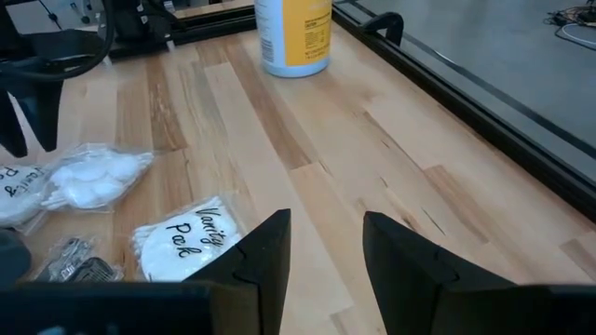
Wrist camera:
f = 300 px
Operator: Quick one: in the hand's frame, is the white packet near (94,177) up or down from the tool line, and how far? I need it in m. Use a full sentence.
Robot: The TCP, moving up or down in the tool frame to center on the white packet near (94,177), needs to go 0.054 m down.
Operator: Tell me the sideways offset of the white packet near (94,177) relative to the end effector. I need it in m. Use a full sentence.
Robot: In the left-right direction, the white packet near (94,177) is displaced from the claw by 0.208 m to the left.
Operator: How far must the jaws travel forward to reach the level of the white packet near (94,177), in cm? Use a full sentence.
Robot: Only counting the approach direction, the white packet near (94,177) is forward of the fingertip plane by 17.4 cm.
